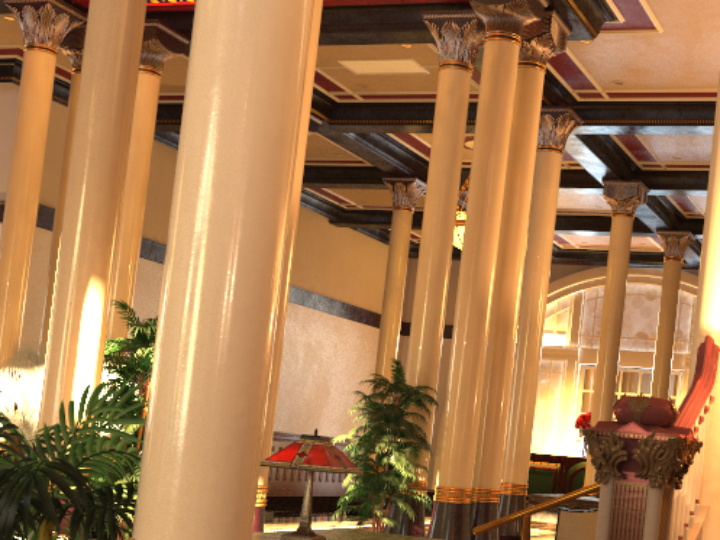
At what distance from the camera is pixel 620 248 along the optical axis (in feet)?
66.5

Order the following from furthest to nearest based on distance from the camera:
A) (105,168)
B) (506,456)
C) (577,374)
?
(577,374)
(506,456)
(105,168)

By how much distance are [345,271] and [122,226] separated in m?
13.5

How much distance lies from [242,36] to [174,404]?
1.10 meters

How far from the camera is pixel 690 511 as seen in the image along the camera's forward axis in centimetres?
690

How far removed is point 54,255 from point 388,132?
225 inches

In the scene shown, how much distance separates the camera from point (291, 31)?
394 cm

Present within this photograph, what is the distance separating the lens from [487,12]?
12.7 m

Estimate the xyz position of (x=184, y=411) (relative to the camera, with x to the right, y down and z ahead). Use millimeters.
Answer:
(-495, 417, 3729)

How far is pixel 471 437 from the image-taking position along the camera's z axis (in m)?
12.1

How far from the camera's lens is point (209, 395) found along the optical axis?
3731 millimetres

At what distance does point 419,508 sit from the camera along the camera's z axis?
13.1 meters

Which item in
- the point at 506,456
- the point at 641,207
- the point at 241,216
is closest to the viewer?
the point at 241,216

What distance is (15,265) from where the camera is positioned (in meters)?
14.8

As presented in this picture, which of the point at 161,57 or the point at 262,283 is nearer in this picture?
the point at 262,283

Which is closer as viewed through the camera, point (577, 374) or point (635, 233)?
point (635, 233)

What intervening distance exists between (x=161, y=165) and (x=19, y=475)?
61.5ft

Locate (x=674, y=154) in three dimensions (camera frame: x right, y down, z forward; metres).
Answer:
(4.90, -1.82, 19.52)

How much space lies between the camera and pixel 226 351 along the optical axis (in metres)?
3.76

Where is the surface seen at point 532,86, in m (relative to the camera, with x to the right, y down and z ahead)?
(1.80, -1.91, 13.31)

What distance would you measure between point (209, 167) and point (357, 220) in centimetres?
2354

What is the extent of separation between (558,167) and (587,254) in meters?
12.5

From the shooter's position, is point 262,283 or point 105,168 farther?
point 105,168
